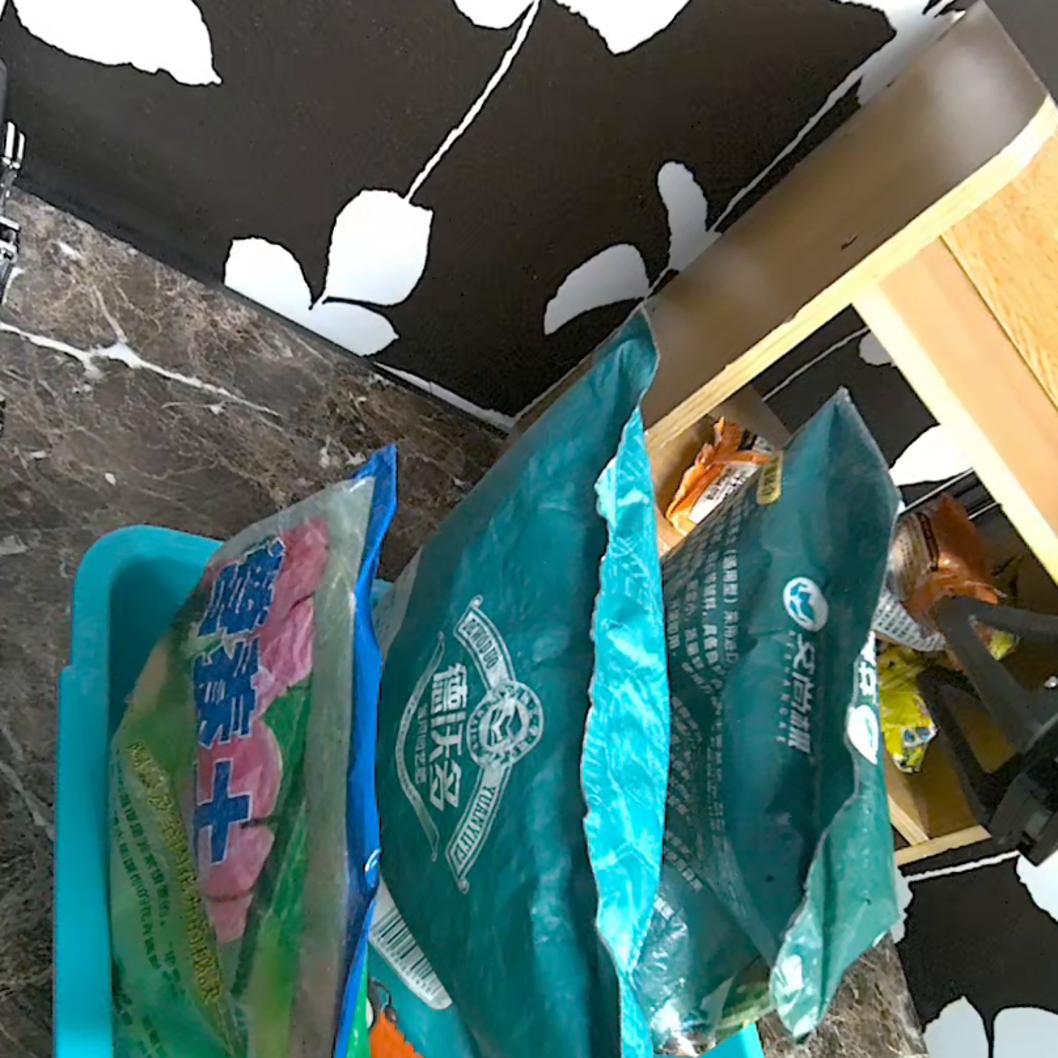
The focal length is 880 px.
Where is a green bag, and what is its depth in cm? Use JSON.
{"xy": [783, 893], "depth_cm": 26.7}
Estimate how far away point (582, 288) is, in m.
0.647
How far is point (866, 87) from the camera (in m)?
0.546
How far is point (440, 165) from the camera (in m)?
0.555
